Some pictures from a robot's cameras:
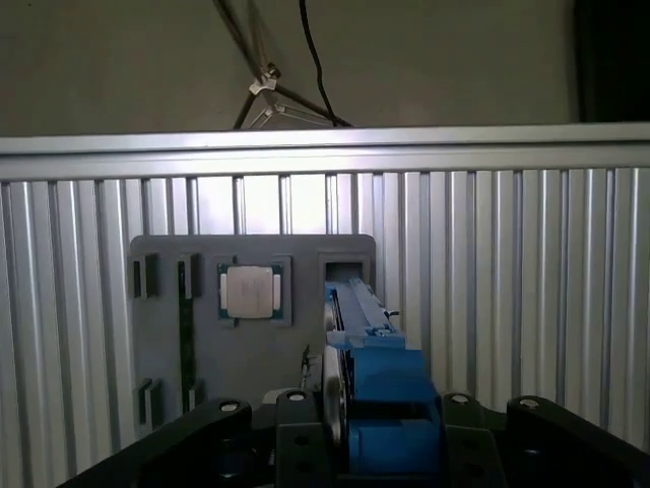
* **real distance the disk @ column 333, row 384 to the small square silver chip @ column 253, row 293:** 0.219m
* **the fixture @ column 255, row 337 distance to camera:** 0.337m
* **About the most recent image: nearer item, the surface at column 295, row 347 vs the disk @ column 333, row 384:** The disk @ column 333, row 384
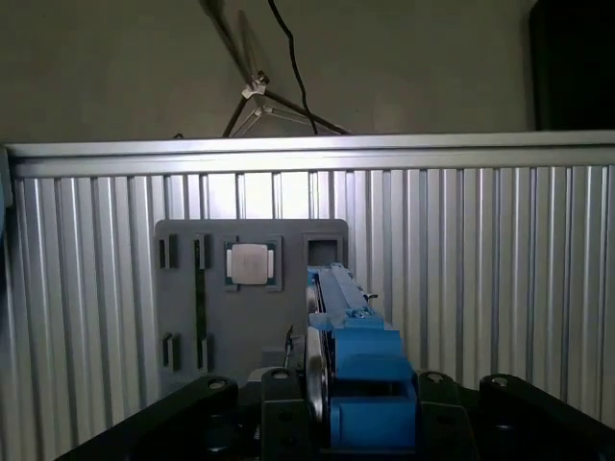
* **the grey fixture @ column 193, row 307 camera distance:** 0.406m
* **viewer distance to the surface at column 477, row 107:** 1.193m
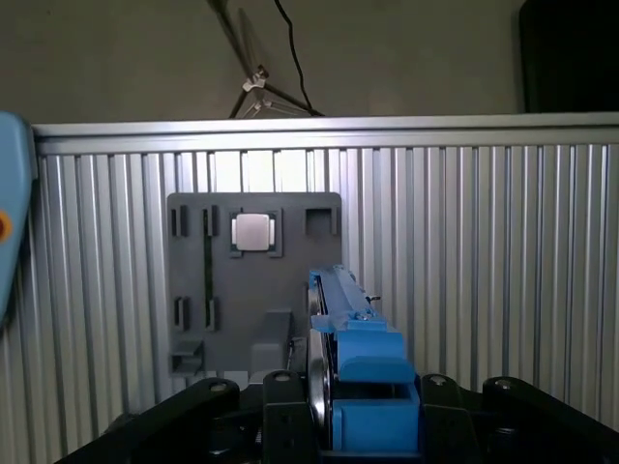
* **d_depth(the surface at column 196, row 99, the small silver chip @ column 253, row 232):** 0.796m
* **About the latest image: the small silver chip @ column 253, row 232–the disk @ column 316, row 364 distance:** 0.335m
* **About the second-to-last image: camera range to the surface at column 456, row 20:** 1.186m
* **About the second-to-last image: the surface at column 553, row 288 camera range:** 0.415m
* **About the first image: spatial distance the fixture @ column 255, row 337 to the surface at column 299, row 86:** 0.933m
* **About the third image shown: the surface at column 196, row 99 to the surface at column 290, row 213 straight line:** 0.954m
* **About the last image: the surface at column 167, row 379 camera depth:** 0.465m
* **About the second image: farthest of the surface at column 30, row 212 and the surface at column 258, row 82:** The surface at column 258, row 82
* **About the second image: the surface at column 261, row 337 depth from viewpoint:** 0.409m
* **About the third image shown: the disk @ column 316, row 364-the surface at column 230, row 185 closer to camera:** The disk @ column 316, row 364
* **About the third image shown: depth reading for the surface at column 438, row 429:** 0.078m
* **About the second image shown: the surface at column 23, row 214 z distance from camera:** 0.407m
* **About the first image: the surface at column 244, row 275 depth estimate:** 0.321m
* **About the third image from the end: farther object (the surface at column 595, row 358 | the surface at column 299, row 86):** The surface at column 299, row 86
